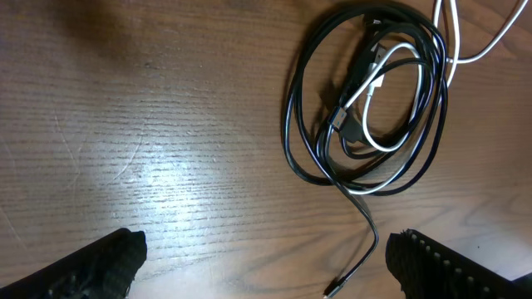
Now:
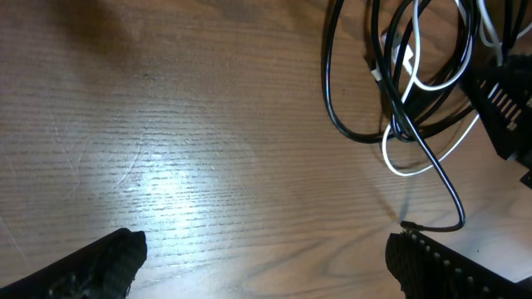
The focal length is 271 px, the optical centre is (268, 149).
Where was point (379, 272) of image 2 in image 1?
[379, 266]
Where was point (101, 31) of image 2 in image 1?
[102, 18]
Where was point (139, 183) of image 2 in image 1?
[140, 175]
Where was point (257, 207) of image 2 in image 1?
[258, 200]
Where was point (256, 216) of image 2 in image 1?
[257, 209]
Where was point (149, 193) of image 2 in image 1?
[150, 184]
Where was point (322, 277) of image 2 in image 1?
[322, 272]
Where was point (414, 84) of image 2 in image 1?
moved
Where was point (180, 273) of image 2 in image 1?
[181, 266]
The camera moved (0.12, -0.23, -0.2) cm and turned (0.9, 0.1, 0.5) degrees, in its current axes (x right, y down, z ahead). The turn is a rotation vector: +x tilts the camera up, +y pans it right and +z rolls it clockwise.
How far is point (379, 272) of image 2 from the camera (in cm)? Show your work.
Same point in image 1: (379, 266)
Lens distortion: small
Without the rotation = (379, 266) rotated by (-0.9, -0.1, -0.5) degrees = (380, 270)
Shift in y = 270 - 272 = -2 px, too small to triangulate
Depth ≈ 33.4 cm
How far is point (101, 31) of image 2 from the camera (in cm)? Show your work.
Same point in image 1: (102, 18)
Lens distortion: small
Without the rotation = (102, 18) rotated by (-0.9, -0.1, -0.5) degrees = (101, 25)
Shift in y = 25 - 31 = -6 px, too small to triangulate
Depth ≈ 12.9 cm
